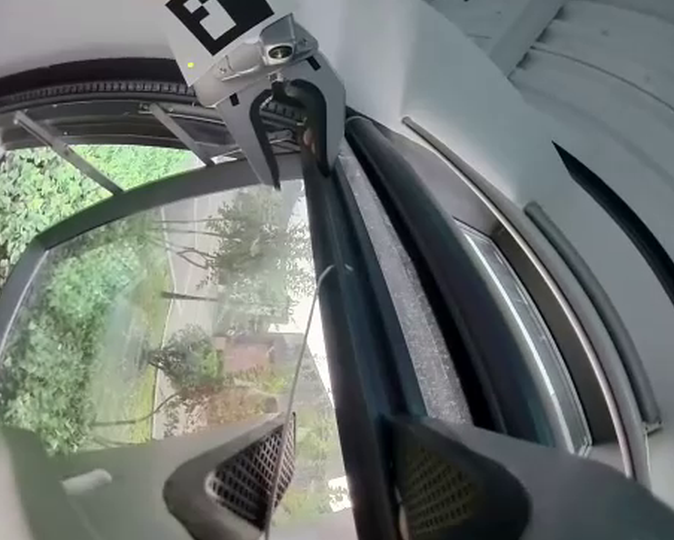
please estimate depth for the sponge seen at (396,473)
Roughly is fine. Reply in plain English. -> I don't see a sponge.
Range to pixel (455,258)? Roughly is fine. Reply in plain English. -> The distance between the camera and pixel (455,258) comes out to 159 mm.
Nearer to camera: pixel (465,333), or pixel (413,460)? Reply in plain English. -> Pixel (465,333) and pixel (413,460) differ in depth, and the closer of them is pixel (413,460).
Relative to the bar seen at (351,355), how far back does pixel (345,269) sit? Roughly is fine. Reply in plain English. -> The depth offset of pixel (345,269) relative to the bar seen at (351,355) is 28 mm.
